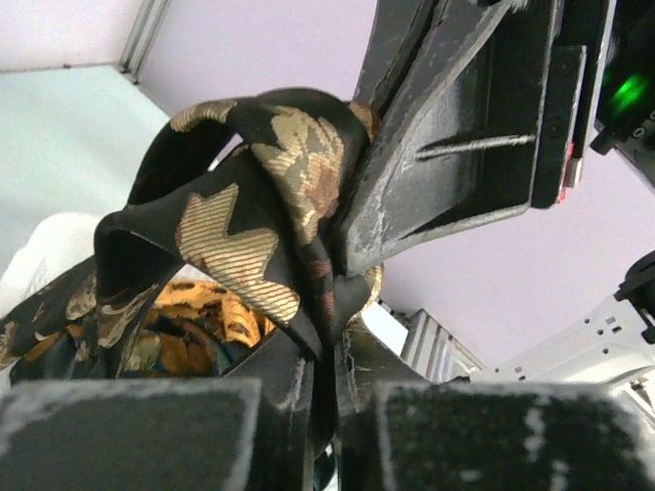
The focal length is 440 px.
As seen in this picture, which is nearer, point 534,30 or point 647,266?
point 534,30

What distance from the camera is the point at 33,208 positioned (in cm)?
50.2

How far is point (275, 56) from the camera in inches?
29.29

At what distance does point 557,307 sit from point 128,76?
884 millimetres

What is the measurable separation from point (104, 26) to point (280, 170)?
2.659 ft

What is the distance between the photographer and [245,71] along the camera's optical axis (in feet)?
2.537

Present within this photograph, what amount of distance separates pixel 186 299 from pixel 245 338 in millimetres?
77

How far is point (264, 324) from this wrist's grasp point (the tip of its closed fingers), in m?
0.314

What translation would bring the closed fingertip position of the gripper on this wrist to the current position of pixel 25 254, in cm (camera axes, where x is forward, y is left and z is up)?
(19.9, 23.9, 1.1)

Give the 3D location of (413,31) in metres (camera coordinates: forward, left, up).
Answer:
(0.123, -0.024, 0.060)

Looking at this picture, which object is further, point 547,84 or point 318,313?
point 547,84

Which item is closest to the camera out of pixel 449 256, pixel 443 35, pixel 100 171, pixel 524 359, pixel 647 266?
pixel 443 35

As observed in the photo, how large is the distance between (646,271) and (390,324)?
0.423 meters

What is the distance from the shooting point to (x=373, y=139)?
11.0 centimetres

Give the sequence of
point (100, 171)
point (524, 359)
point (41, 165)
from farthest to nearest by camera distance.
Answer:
1. point (100, 171)
2. point (41, 165)
3. point (524, 359)

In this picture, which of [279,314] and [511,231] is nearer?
[279,314]

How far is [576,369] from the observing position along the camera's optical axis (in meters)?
0.433

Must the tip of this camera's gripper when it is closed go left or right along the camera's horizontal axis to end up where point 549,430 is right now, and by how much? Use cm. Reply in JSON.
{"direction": "right", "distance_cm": 1.6}

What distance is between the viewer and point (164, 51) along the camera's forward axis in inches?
31.98

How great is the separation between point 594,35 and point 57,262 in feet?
1.367

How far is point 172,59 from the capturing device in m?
0.813

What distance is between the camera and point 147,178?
0.103m

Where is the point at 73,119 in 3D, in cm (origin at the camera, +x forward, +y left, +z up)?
(63.4, 36.7, 18.2)

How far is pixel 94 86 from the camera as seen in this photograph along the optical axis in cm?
71.4

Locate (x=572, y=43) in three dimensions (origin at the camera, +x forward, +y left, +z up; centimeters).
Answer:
(13.7, -7.8, 6.4)

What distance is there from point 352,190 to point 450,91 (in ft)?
0.148

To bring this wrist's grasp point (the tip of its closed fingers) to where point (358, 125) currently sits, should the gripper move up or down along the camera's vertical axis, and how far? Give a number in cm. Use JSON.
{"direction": "up", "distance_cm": 4.7}
